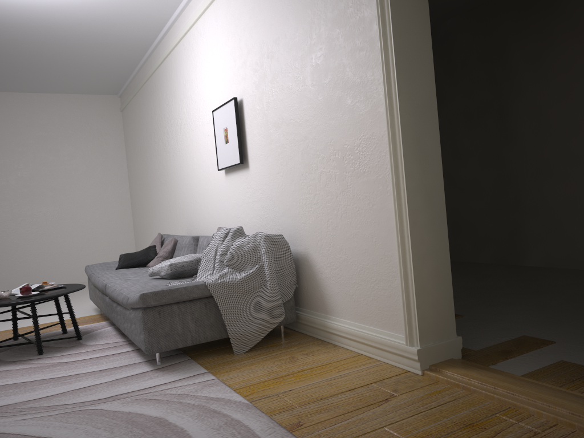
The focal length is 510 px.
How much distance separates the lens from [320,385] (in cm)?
263

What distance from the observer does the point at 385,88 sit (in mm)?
2654

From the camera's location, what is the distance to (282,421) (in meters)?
2.23

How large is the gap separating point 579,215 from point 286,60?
3.65m

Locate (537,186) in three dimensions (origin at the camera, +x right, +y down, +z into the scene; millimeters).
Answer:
(2563, -373, 5748)

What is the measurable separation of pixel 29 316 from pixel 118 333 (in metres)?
0.69

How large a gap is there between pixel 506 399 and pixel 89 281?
463 centimetres

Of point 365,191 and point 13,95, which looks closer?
point 365,191

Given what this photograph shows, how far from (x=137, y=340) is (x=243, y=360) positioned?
718 mm

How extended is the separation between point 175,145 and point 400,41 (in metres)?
4.21

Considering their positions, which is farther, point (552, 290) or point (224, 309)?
point (552, 290)

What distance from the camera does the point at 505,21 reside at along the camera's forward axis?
5.91 m

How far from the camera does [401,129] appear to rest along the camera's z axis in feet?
8.56

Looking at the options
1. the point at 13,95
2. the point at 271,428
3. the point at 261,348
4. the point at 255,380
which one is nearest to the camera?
the point at 271,428

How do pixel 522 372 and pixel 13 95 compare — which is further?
pixel 13 95

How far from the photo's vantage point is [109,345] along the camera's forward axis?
387cm

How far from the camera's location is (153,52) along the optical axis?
6.74 meters

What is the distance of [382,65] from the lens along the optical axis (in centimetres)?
265

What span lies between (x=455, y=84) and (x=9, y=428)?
6.06 meters

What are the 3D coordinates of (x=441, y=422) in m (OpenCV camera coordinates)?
(0.53, 0.83, 2.07)

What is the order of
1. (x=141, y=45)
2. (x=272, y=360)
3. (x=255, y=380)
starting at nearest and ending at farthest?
(x=255, y=380), (x=272, y=360), (x=141, y=45)

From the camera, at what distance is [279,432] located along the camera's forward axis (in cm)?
210

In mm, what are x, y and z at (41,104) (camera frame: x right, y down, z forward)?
(-4485, -1906, 8381)
